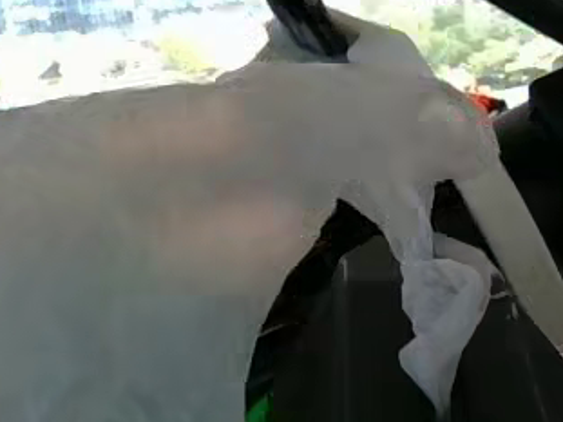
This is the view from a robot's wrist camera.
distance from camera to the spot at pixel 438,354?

About 2.6 inches.

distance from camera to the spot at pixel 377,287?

About 3.0 inches.

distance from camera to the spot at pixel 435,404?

About 2.5 inches.

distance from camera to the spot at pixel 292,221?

About 3.9 inches.

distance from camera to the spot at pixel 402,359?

About 2.6 inches.

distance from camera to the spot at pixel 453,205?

About 4.3 inches.

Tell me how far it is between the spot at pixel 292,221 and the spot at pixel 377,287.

About 1.0 inches.

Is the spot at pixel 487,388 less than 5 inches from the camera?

Yes.

